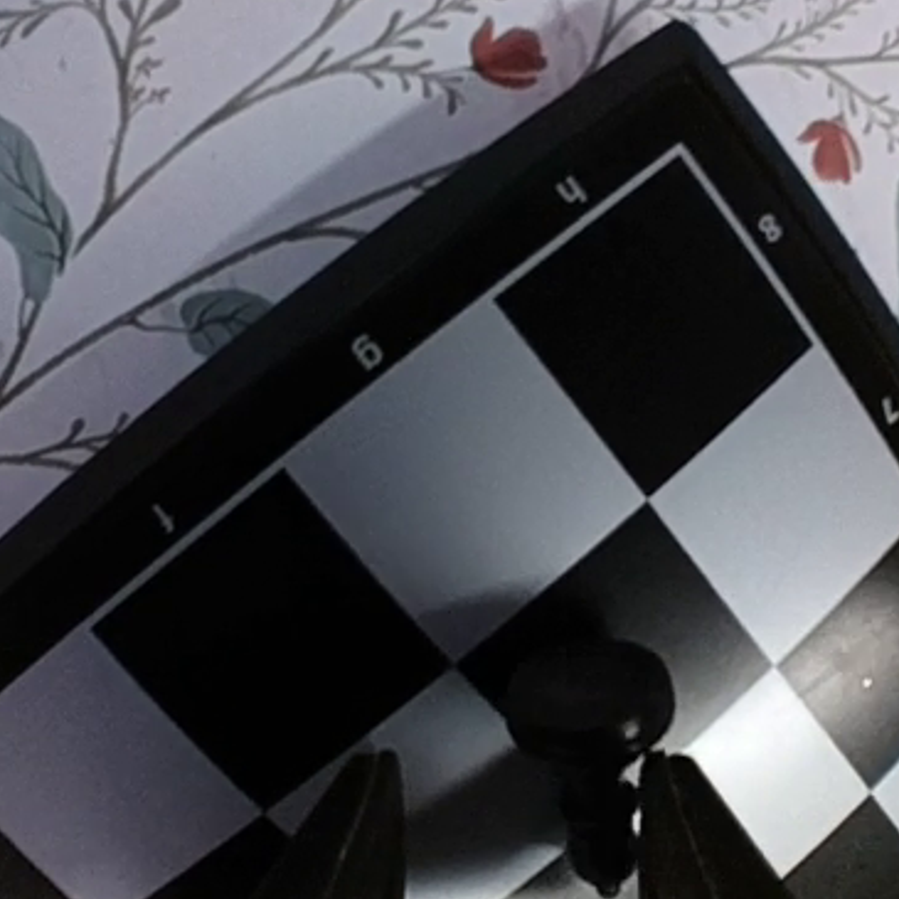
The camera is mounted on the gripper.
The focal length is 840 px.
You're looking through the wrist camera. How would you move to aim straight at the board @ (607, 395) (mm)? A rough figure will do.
Move 10 millimeters to the right and 40 millimeters up to align with the board @ (607, 395).

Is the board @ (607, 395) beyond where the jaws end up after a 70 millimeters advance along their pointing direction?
No

